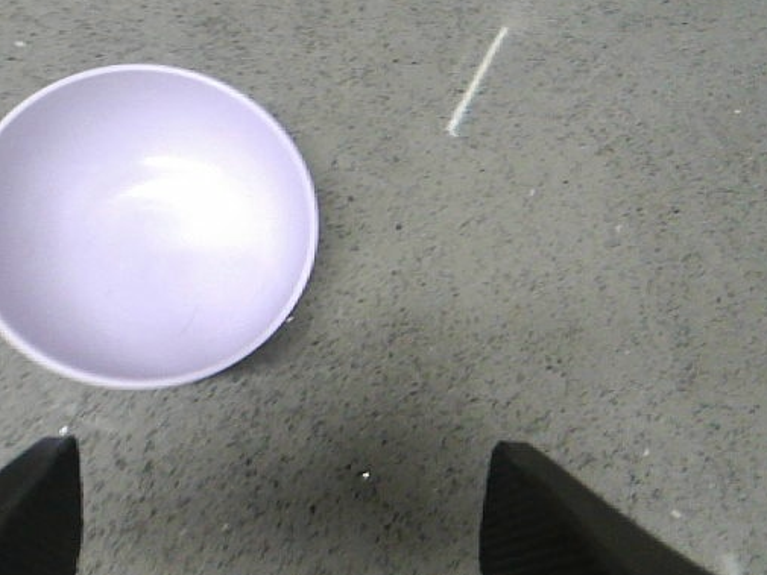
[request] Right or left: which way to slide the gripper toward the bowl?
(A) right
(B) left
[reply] B
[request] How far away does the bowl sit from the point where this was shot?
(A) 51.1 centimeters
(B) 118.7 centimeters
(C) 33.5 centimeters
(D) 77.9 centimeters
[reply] C
